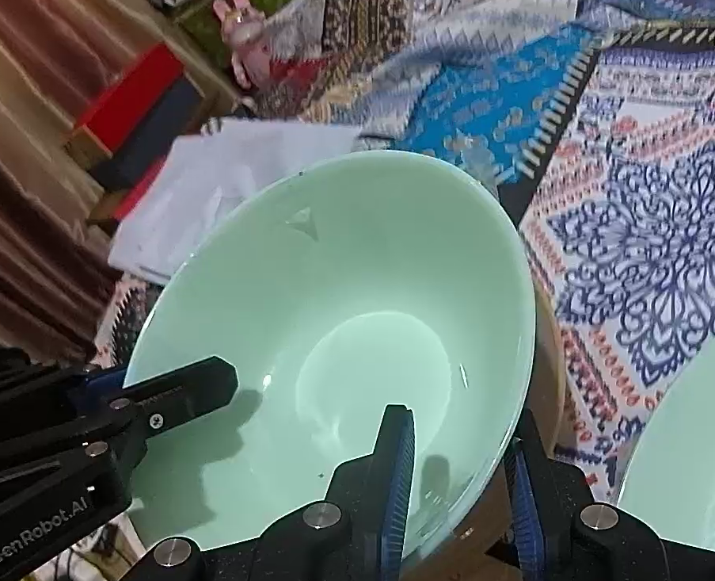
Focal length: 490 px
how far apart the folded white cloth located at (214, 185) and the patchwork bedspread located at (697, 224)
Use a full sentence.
The direct distance between the folded white cloth located at (214, 185) and the patchwork bedspread located at (697, 224) works out to 0.647 m.
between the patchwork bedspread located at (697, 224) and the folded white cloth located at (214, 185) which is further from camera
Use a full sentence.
Measured from the camera, the farther of the patchwork bedspread located at (697, 224) and the folded white cloth located at (214, 185) is the folded white cloth.
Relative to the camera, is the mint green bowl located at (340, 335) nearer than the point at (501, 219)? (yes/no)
No
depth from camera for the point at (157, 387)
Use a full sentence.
The scene depth at the point at (157, 387) is 0.153 m.
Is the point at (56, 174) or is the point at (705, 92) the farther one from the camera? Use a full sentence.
When the point at (56, 174) and the point at (705, 92) are compared by camera distance, the farther is the point at (56, 174).
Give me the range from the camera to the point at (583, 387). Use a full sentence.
The point at (583, 387) lies at roughly 0.181 m from the camera.
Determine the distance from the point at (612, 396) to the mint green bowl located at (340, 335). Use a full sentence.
The direct distance between the point at (612, 396) and the mint green bowl located at (340, 335) works out to 0.109 m.
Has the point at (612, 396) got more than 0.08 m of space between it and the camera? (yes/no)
Yes
